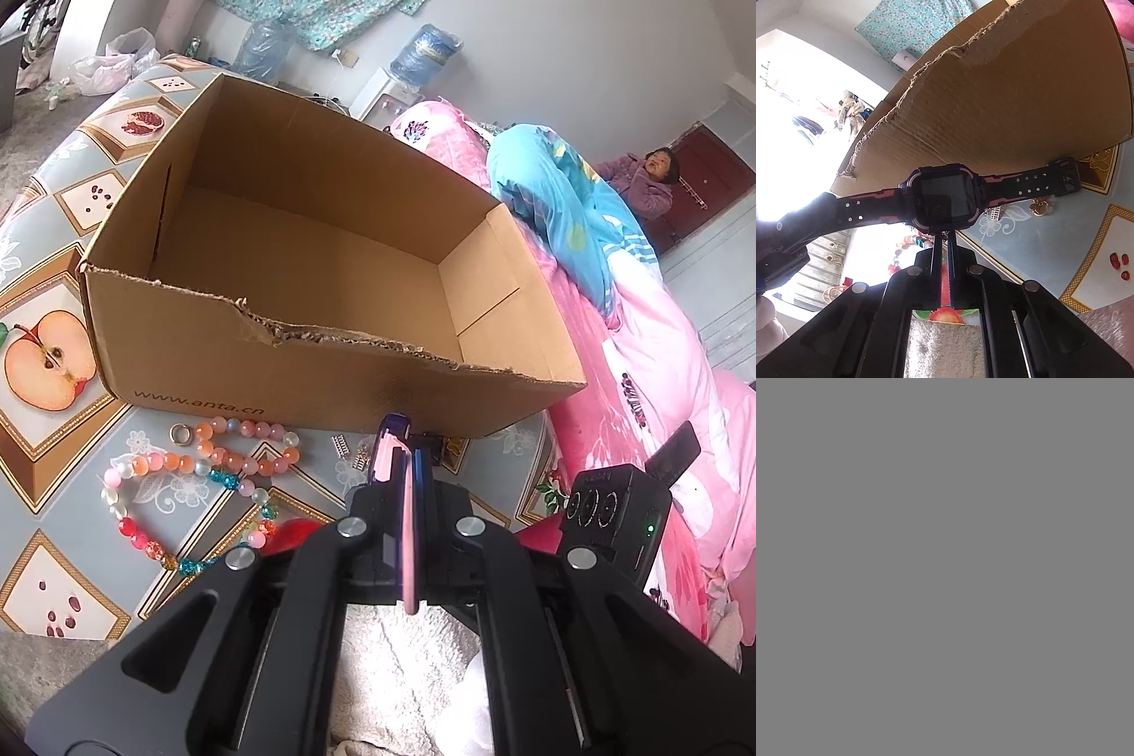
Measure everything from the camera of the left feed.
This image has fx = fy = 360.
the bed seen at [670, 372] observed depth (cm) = 48.7
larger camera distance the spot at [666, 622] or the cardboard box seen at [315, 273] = cardboard box seen at [315, 273]
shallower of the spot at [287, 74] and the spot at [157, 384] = spot at [157, 384]
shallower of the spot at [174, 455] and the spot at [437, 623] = spot at [174, 455]
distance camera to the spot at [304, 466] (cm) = 21.9
